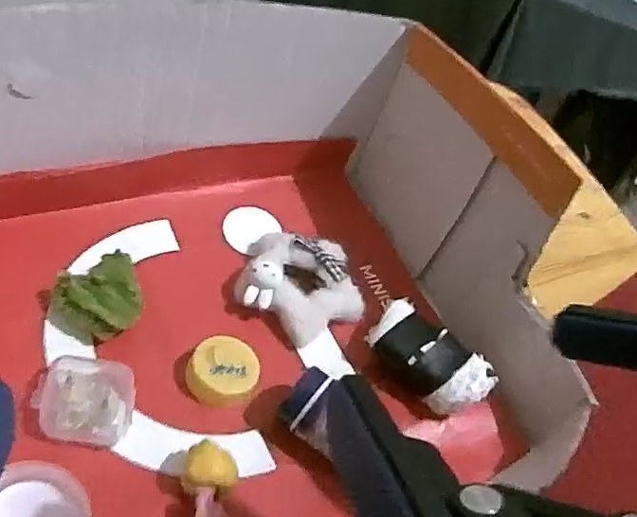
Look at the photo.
**I need to know which is nearer the camera, point [155, 346] or point [283, 133].
1: point [283, 133]
2: point [155, 346]**
2

**I need to know which is nearer the camera, point [524, 121] or point [412, 290].
1: point [412, 290]
2: point [524, 121]**
2

**I need to know which is nearer the camera, point [255, 504] or point [382, 59].
1: point [255, 504]
2: point [382, 59]**
1

**How far does the camera sit from point [621, 466]?
1: 27 centimeters
2: 19 centimeters**
1

